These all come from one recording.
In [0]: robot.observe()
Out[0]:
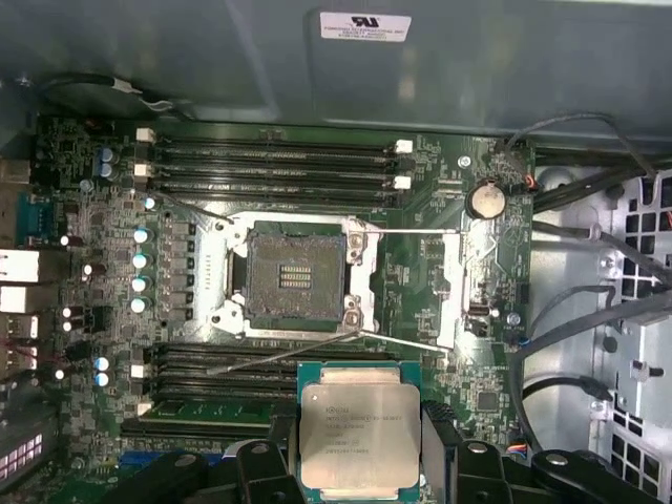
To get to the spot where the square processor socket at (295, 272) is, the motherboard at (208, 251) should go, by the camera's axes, 2.1 inches right, 0.5 inches down and 0.0 inches back.
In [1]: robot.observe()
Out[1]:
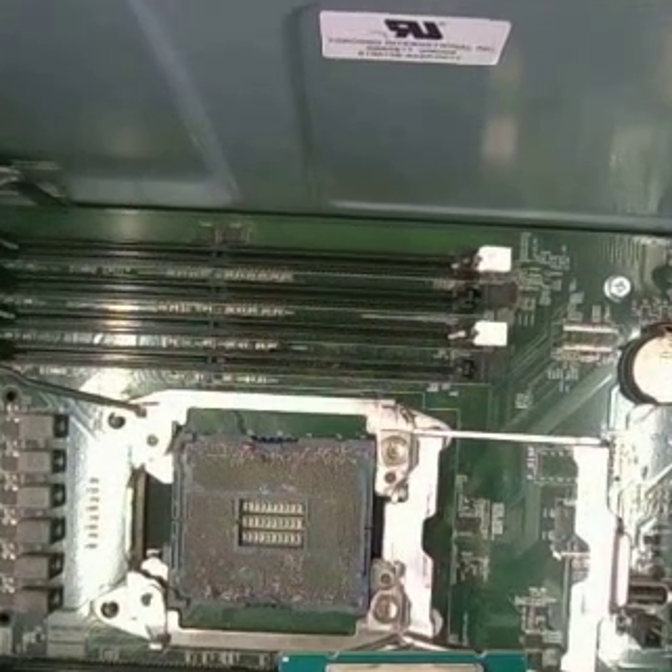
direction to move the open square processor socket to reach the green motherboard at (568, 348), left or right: right
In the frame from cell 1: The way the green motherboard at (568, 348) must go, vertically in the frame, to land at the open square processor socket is down.
